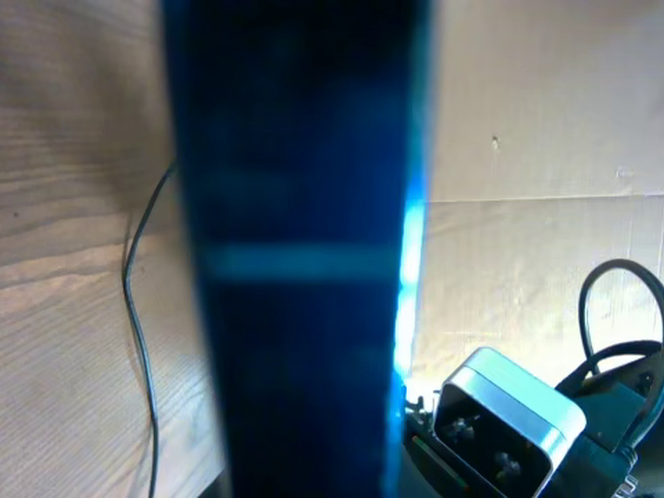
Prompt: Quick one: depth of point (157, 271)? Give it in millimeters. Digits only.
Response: 424

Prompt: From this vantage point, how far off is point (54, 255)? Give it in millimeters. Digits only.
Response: 310

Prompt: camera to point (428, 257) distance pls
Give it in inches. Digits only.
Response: 36.9

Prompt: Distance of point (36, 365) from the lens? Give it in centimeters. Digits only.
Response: 29.4

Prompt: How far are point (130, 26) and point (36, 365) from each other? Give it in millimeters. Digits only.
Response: 292

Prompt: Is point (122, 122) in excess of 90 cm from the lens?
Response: No.

